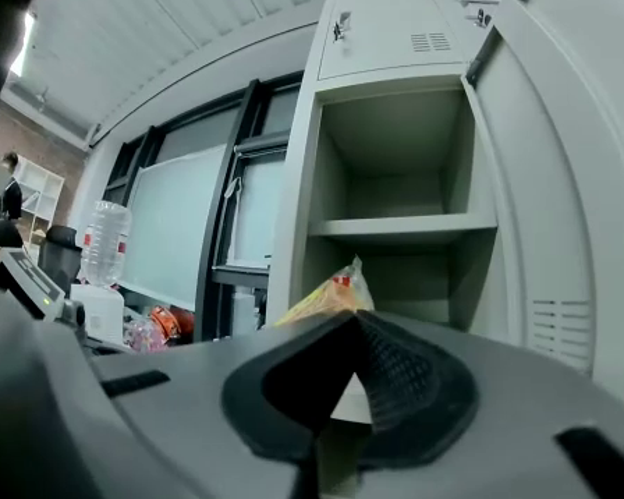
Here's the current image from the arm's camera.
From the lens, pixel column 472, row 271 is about 318 mm away.
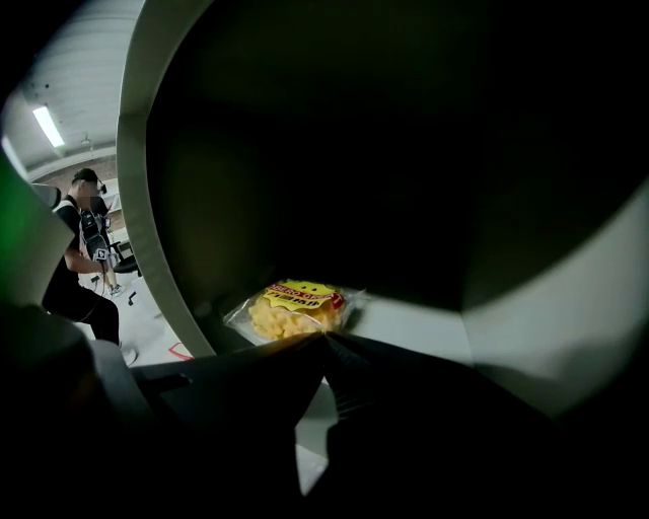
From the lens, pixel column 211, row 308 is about 163 mm away.
